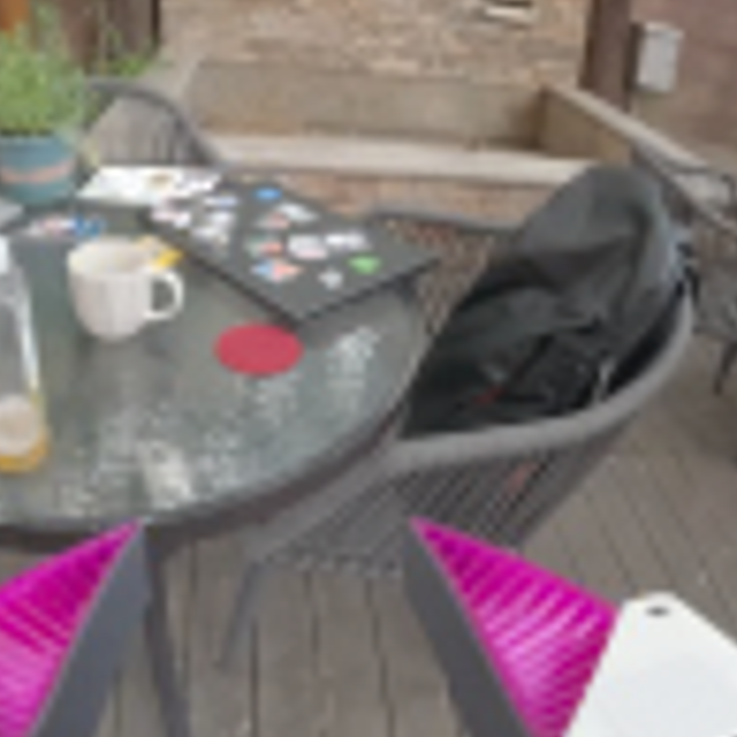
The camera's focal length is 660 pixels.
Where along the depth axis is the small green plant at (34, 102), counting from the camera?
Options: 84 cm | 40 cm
84 cm
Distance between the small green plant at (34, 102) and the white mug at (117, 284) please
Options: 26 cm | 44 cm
44 cm
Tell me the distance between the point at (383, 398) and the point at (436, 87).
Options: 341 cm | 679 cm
341 cm
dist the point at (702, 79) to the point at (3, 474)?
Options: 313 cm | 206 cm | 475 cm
475 cm
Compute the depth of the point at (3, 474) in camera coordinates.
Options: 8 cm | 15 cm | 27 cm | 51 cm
51 cm
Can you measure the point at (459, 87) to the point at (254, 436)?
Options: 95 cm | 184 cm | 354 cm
354 cm
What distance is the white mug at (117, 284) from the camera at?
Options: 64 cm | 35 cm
64 cm
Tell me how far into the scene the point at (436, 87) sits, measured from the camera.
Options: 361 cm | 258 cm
361 cm
